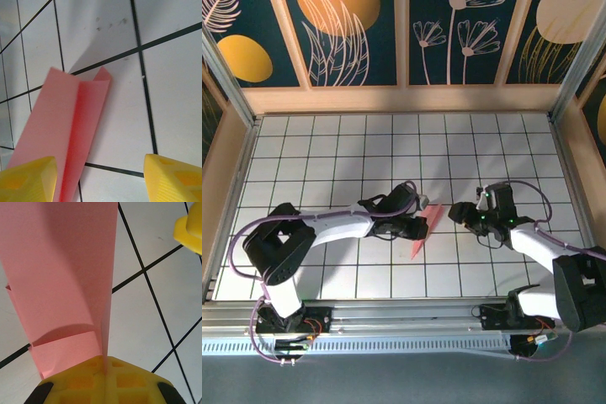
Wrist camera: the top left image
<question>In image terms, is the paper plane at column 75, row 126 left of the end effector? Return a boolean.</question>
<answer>true</answer>
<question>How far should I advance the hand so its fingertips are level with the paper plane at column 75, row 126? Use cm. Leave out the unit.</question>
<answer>8.5</answer>
